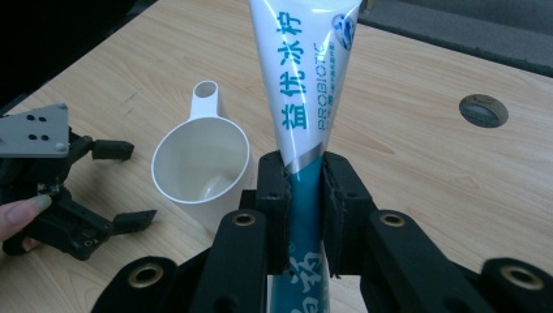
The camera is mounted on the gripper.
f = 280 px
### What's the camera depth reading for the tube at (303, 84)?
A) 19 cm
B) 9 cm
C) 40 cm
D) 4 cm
B

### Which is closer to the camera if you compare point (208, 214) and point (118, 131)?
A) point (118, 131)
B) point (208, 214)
B

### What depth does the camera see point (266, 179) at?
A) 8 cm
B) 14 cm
A

